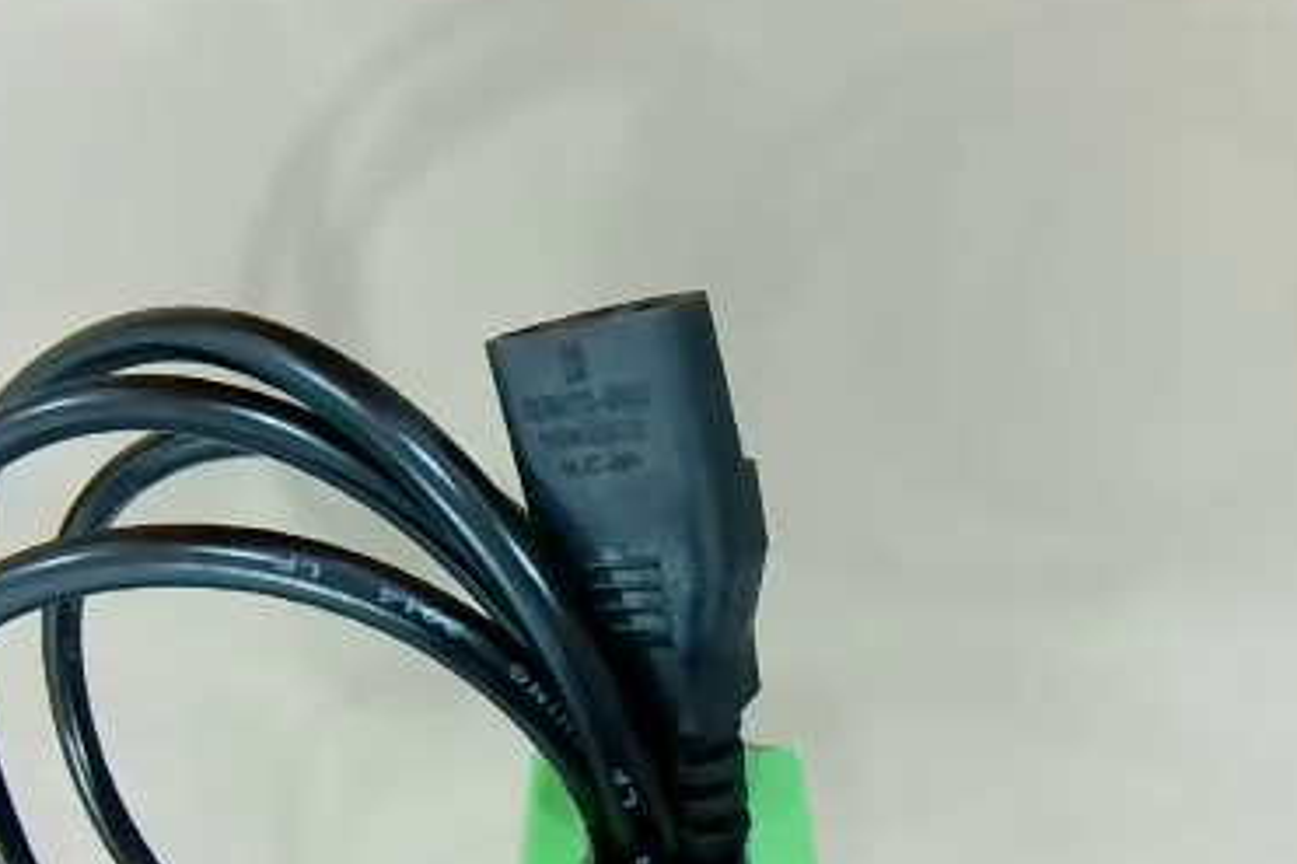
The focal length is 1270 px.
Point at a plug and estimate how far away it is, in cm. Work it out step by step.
Pixel: (641, 487)
Edge pixels: (583, 607), (762, 558)
Size in the image = sqrt((762 - 583)^2 + (607 - 558)^2) = 186 px
Physical size ≈ 1.8 cm
Distance = focal length * physical size / size in the image = 1270 * 1.8 / 186 = 12.3 cm
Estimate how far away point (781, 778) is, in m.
0.14
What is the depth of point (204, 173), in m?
0.25
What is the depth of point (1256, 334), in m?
0.26
